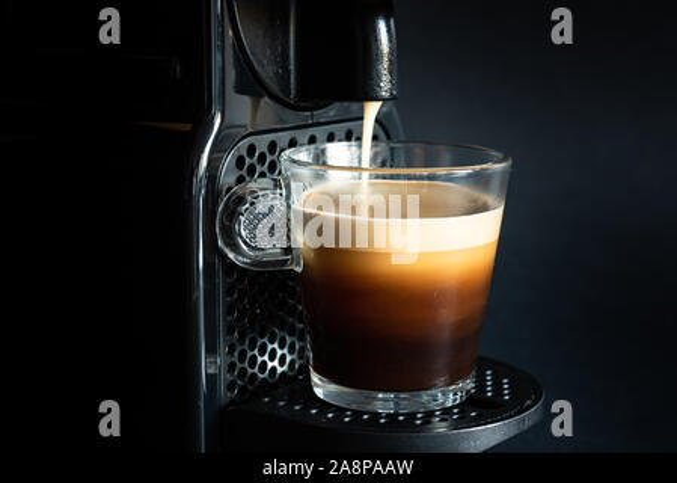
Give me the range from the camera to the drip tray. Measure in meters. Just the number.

0.441

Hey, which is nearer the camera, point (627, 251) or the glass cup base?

glass cup base

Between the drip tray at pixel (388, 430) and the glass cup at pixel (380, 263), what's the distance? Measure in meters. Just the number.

0.051

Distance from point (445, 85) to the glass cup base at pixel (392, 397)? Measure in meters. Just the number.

0.177

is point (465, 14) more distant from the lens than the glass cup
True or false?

True

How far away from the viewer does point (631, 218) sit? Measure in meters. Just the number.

0.574

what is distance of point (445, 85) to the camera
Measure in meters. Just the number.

0.592

